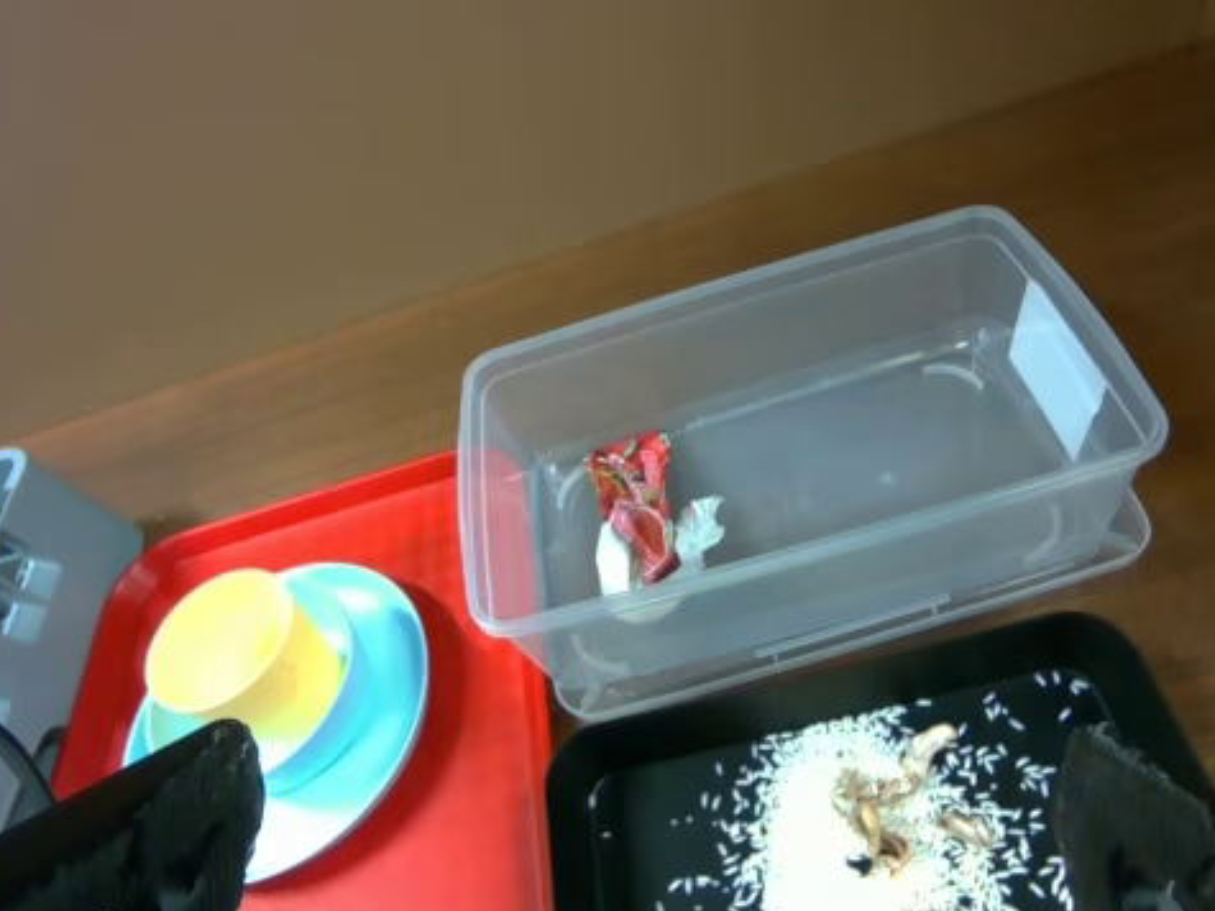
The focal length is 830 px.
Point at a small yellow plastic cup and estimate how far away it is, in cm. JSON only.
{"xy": [241, 656], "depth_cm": 39.9}
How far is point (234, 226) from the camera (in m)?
0.619
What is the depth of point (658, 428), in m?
0.534
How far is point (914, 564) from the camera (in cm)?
38.9
